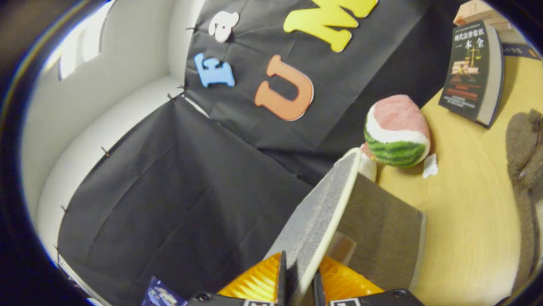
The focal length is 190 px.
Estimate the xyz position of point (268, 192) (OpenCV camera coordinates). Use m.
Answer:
(-0.023, 0.256, 1.048)

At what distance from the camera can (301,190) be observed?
1069 millimetres

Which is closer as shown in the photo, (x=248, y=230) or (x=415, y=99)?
(x=415, y=99)

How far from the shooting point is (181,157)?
1086 millimetres

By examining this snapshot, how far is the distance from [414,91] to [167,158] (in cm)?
133.7

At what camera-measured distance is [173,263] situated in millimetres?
748

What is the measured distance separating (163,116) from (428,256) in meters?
1.569

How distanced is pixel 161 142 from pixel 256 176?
2.320 ft

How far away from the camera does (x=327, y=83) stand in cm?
72.2

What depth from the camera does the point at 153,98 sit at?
1.386m

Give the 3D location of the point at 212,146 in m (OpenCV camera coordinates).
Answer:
(-0.381, -0.051, 1.159)

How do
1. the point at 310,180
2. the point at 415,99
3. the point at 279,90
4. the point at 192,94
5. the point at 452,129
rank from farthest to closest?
the point at 192,94 > the point at 310,180 > the point at 279,90 > the point at 415,99 > the point at 452,129

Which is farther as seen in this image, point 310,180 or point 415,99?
point 310,180

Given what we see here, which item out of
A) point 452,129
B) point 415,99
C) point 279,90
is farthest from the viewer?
point 279,90

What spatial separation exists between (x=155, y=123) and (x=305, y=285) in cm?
144.9

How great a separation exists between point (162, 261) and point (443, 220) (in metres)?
1.193

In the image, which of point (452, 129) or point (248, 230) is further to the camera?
point (248, 230)

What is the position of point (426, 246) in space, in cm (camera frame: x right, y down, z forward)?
(22.6, 16.0, 17.0)

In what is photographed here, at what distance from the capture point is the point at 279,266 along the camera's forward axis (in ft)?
0.343

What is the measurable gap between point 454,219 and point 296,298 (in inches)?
10.17

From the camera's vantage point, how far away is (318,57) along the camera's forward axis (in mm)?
672

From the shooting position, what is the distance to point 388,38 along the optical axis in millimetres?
445

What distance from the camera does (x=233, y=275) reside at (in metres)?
0.796
